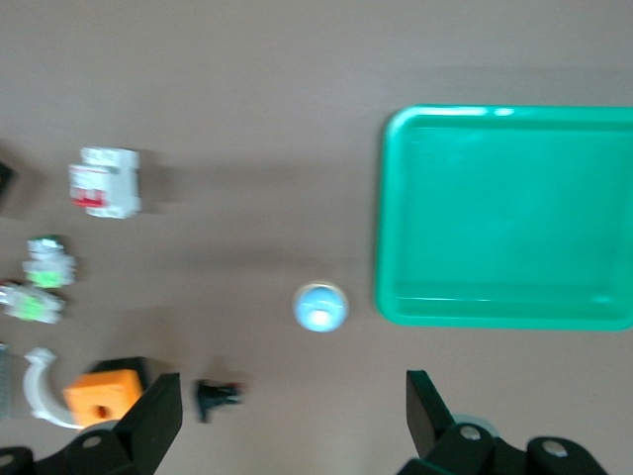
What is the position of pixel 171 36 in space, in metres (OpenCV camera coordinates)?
(-0.166, -0.229, 0.428)

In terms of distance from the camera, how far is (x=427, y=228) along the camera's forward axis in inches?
18.72

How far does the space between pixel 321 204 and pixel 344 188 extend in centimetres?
3.4

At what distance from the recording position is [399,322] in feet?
1.594

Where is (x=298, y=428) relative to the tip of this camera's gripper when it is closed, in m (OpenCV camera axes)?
(-0.020, 0.223, 0.404)

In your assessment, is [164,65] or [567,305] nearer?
[164,65]

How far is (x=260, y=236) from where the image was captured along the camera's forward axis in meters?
0.489

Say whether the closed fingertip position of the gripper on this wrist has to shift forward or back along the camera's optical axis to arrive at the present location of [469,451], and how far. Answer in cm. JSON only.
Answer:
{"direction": "back", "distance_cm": 6.7}

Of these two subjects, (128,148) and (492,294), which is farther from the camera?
(492,294)

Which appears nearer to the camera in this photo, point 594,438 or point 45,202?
point 45,202

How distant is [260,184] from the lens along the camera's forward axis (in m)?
0.470

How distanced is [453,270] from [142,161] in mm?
412

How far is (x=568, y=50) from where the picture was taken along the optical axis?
41.6 centimetres

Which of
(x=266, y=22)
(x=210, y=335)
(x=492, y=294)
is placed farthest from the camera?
(x=210, y=335)

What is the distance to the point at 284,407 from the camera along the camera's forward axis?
0.558 m

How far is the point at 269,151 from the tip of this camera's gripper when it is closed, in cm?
34.2

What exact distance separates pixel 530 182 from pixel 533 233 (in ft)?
0.208

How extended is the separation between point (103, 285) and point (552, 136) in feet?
1.961

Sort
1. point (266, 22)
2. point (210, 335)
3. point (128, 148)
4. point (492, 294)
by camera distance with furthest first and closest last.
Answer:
1. point (210, 335)
2. point (492, 294)
3. point (128, 148)
4. point (266, 22)

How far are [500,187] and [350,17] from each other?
0.261 metres

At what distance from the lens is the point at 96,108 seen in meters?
0.454

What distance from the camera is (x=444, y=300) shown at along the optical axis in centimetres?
49.8

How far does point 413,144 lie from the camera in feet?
1.472

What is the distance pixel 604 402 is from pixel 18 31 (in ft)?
2.898

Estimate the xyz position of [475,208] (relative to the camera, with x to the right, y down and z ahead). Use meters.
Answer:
(0.191, -0.038, 0.466)

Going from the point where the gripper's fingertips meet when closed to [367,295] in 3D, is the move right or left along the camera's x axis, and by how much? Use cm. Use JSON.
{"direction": "right", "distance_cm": 7.5}

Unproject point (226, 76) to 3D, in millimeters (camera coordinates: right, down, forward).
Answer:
(-106, -187, 438)
